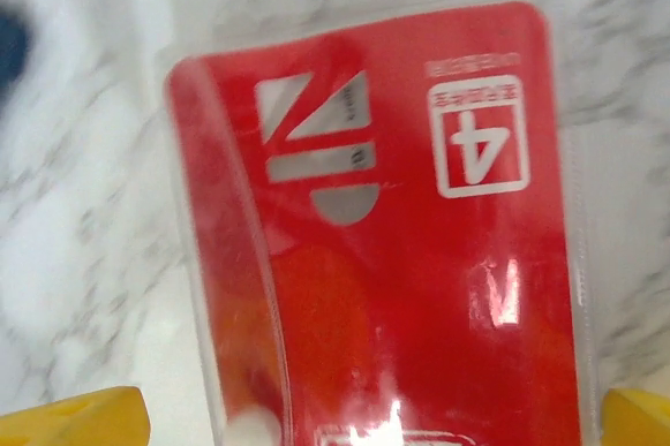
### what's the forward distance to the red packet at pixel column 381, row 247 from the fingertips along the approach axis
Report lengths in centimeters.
Something like 1.4 centimeters.

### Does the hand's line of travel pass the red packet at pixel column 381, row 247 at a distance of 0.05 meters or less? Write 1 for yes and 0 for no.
1

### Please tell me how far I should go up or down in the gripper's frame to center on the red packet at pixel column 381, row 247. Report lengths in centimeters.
It's 3.2 centimeters up in the gripper's frame.

